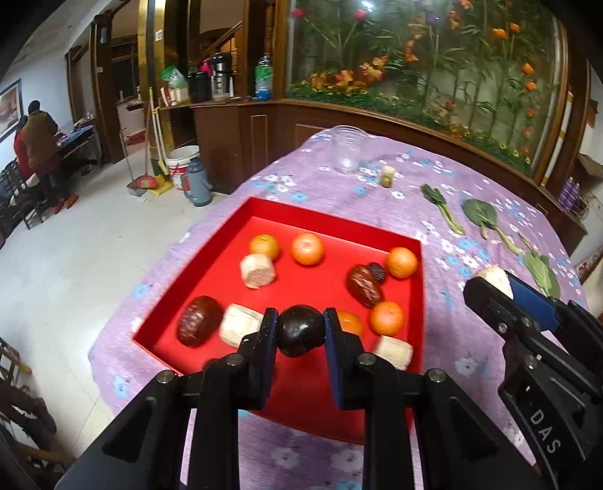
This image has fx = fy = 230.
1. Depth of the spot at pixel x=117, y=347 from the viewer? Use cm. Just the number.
16.2
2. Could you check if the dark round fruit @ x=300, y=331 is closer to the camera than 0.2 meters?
yep
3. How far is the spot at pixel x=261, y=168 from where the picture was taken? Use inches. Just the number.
61.5
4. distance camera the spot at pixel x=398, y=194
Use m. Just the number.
0.400
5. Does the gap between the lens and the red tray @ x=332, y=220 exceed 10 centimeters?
yep
